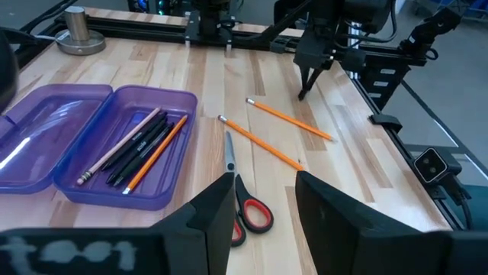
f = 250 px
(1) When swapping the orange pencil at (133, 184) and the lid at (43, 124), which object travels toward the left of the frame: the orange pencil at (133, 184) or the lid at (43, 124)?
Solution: The orange pencil.
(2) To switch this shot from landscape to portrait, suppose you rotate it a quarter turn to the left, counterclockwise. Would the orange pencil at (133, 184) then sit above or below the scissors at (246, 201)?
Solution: Below.
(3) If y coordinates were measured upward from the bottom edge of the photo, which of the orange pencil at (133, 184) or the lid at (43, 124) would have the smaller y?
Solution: The orange pencil.
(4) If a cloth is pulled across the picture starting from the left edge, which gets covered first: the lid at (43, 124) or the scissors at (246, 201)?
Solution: The lid.
